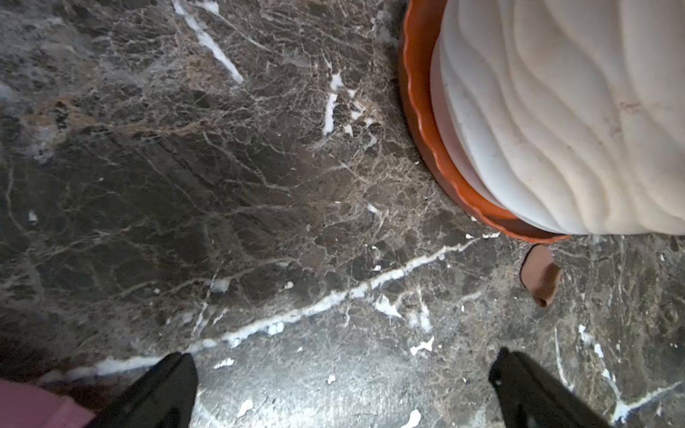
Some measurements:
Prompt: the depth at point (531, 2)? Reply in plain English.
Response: Point (531, 2) is at a depth of 12.2 cm.

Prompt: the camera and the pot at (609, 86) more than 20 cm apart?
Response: Nope.

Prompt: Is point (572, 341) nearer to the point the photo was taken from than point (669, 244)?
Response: Yep.

